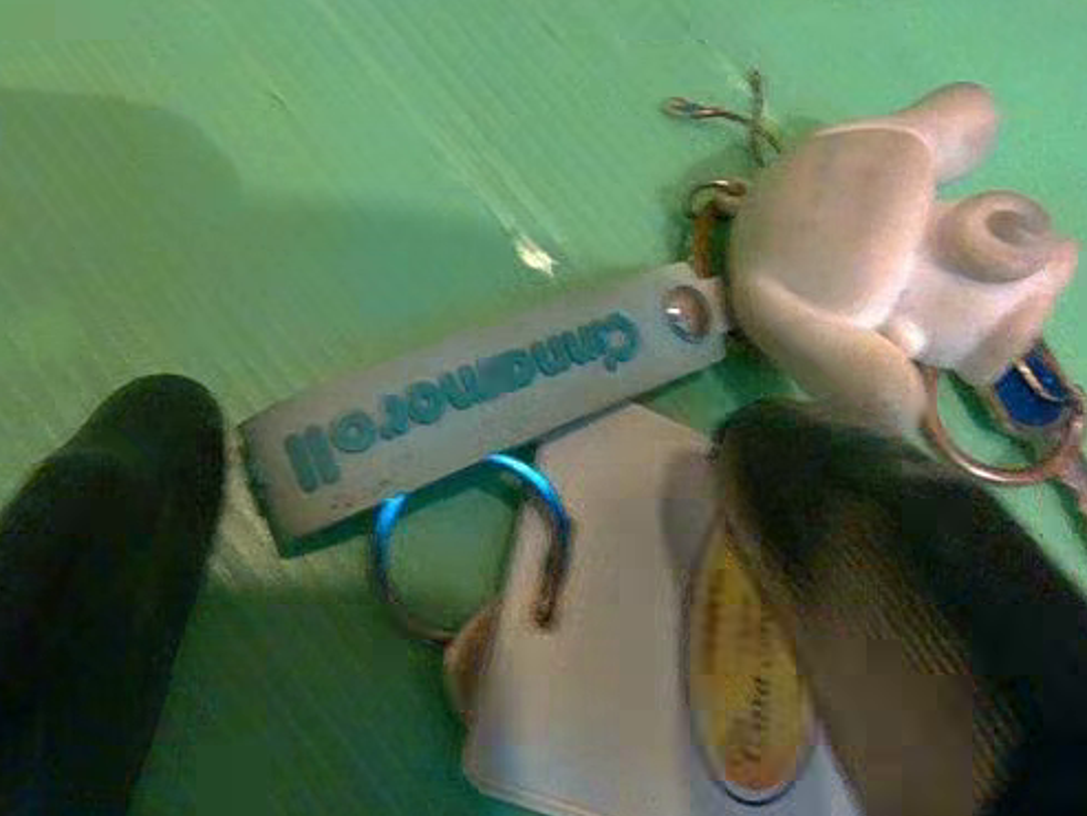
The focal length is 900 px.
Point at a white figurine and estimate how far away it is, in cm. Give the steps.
Position in the image: (885, 245)
Edge pixels: (808, 133), (987, 382)
Size in pixels = √((987 - 808)² + (382 - 133)²) = 307 px
Actual size ≈ 4.0 cm
Depth = focal length × actual size / size in pixels = 900 × 4.0 / 307 = 11.7 cm
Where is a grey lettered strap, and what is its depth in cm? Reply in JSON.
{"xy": [464, 393], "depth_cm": 10.4}
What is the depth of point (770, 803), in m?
0.096
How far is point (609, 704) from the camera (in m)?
0.097
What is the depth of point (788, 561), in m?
0.087
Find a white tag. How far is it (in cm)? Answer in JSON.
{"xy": [671, 731], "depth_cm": 9.7}
